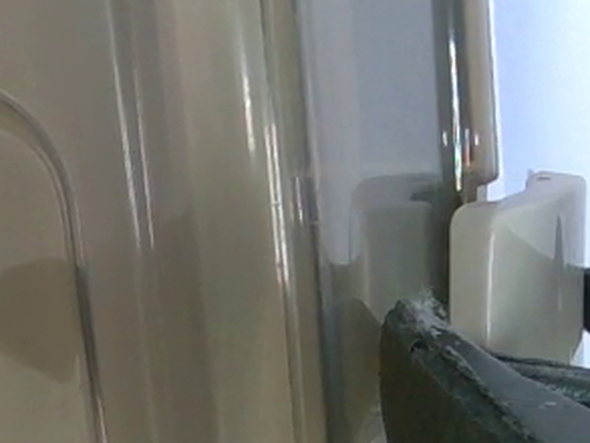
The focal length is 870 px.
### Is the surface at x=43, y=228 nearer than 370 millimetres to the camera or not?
Yep.

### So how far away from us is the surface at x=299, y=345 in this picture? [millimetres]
Close to 153 millimetres.

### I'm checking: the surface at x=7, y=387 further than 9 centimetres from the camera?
Yep.

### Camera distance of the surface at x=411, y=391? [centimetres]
The surface at x=411, y=391 sits about 12.9 centimetres away.

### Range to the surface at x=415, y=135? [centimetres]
17.5 centimetres, roughly.

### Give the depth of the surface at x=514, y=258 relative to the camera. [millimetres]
Looks like 188 millimetres.

